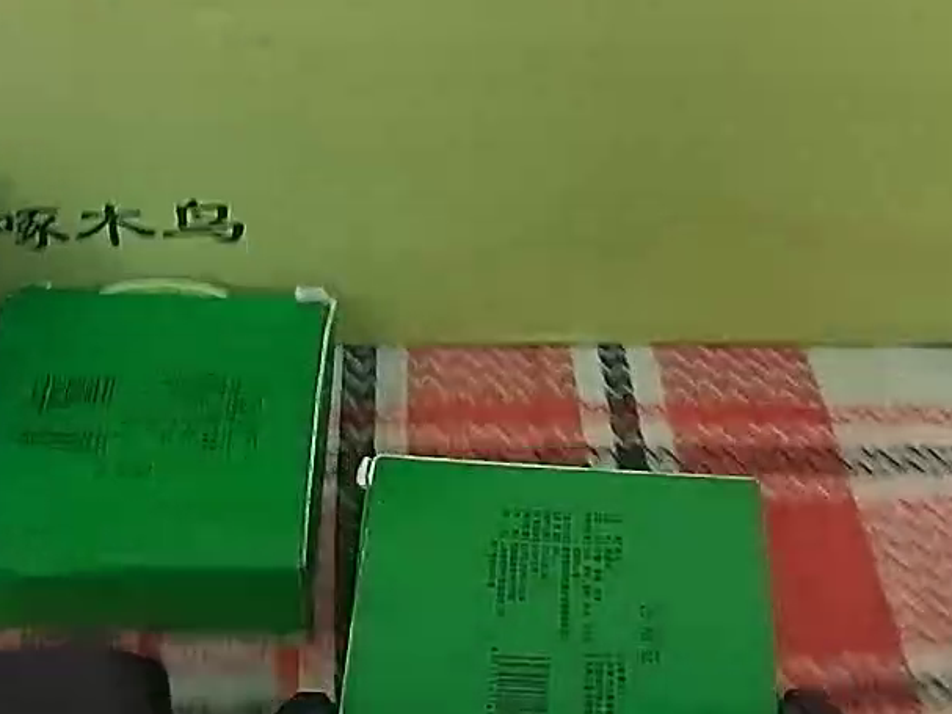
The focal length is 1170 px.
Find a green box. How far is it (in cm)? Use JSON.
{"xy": [559, 655], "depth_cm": 14.9}
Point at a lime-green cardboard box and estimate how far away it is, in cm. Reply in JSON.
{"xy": [480, 131], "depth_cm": 19.0}
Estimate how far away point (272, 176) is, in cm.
19.1
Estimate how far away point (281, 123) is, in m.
0.183
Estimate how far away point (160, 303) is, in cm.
19.9
